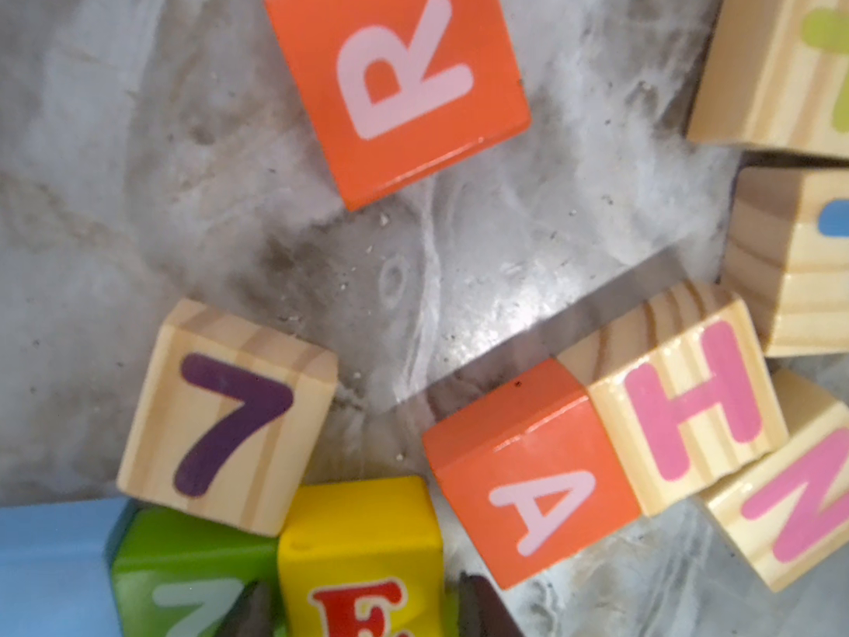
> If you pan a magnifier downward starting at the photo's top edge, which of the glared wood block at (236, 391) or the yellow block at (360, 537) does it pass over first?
the glared wood block
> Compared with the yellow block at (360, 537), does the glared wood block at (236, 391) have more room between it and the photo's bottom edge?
yes
